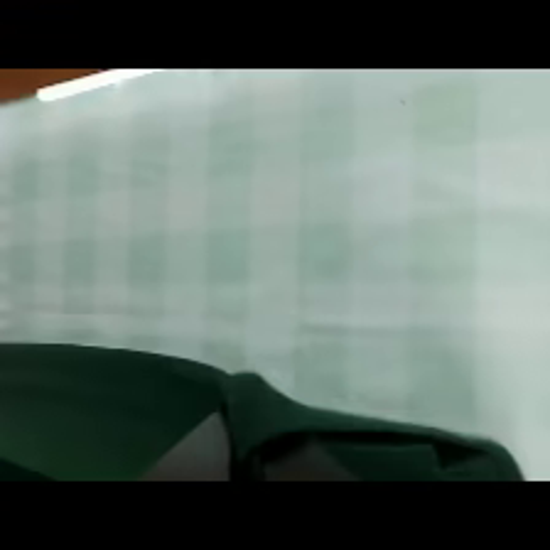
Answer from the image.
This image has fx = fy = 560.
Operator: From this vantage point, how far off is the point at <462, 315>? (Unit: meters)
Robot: 0.340 meters
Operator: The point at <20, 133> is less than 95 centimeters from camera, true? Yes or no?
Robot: yes
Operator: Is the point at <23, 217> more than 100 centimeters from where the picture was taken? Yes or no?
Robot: no
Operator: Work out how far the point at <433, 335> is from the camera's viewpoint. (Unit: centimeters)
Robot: 34.7 centimeters
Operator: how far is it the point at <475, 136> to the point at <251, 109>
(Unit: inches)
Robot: 6.4 inches
